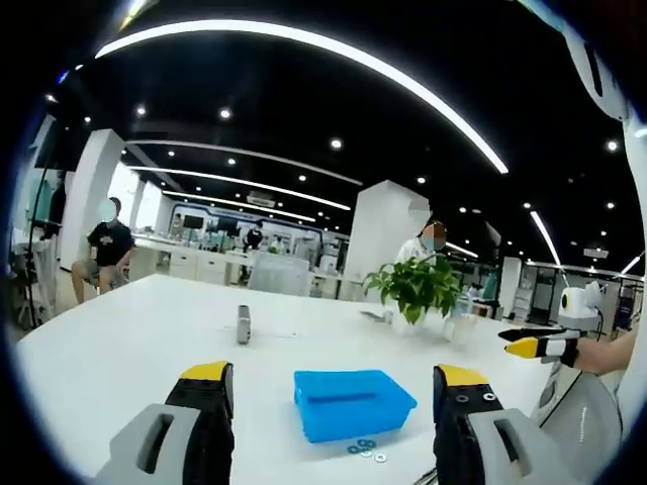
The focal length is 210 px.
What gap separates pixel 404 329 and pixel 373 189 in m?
3.09

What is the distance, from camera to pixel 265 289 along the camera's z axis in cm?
162.5

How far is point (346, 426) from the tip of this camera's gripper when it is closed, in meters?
0.19

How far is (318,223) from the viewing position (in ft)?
17.34

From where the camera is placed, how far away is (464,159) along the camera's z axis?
7.329ft

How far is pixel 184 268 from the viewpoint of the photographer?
2091 millimetres

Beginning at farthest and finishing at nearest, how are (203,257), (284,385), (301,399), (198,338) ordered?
(203,257)
(198,338)
(284,385)
(301,399)

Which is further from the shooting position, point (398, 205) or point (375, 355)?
point (398, 205)

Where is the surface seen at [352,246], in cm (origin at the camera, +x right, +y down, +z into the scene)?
(30.6, -29.2, 373.2)

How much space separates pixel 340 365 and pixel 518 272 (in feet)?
21.78

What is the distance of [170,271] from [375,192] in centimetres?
324.5

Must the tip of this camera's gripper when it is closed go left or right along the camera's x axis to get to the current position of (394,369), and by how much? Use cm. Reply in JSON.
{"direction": "right", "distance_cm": 14.8}

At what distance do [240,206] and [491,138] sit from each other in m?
5.45

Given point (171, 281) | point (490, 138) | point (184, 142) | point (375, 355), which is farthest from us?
point (184, 142)

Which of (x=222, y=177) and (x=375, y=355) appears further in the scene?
(x=222, y=177)

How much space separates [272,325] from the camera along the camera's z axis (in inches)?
25.28

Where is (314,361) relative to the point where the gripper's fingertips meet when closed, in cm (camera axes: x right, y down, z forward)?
(-5.1, 17.4, 35.0)

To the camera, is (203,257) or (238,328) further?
(203,257)

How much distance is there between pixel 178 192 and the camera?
4.59m

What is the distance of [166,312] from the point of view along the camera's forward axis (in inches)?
18.62

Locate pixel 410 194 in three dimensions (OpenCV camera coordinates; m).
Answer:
(1.244, -1.116, 3.212)

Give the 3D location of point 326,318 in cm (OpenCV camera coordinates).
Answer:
(-3.6, 22.8, 84.5)

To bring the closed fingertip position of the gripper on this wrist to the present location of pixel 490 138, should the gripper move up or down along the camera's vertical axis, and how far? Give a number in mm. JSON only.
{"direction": "up", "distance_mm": 1381}

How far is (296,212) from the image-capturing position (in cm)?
519.2

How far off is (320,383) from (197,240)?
545.8cm

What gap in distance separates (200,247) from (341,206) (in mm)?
3694

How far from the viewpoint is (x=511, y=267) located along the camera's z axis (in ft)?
15.52
